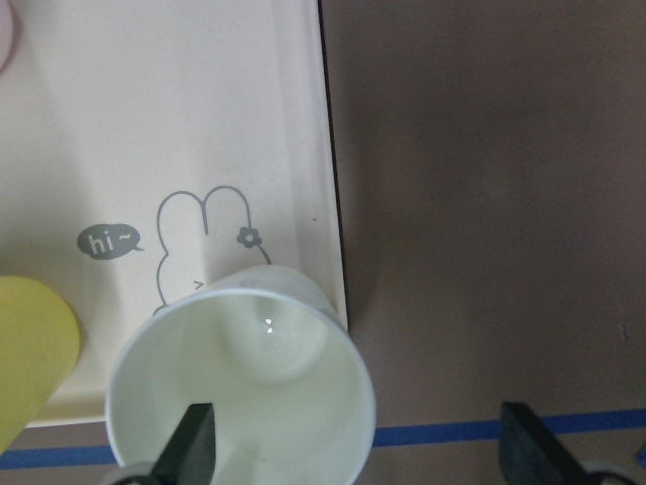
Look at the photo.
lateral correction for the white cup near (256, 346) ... left: 4.5 centimetres
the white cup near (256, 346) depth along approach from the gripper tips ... 5.9 centimetres
